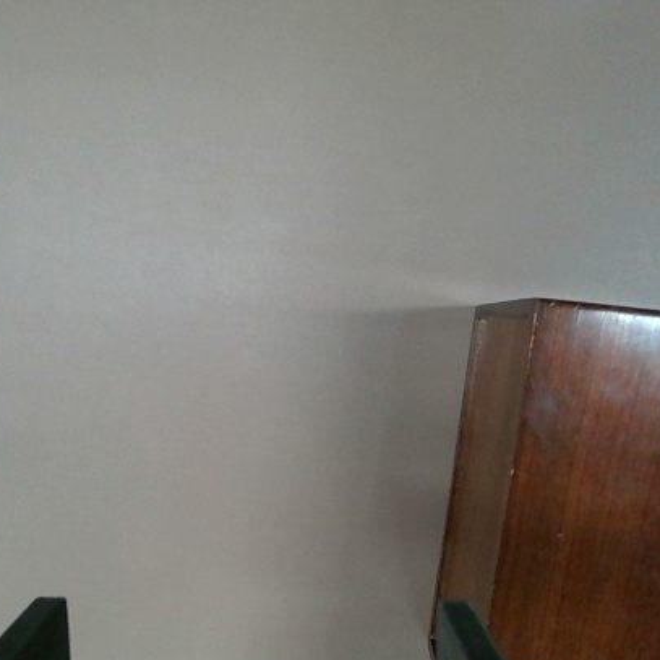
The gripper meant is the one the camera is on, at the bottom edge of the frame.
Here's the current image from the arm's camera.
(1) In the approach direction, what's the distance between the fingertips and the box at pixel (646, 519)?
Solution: 9.4 in
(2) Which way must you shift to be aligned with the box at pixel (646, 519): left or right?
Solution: Right
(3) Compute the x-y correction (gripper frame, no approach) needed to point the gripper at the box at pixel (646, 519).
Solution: 9.4 in to the right and 1.5 in down
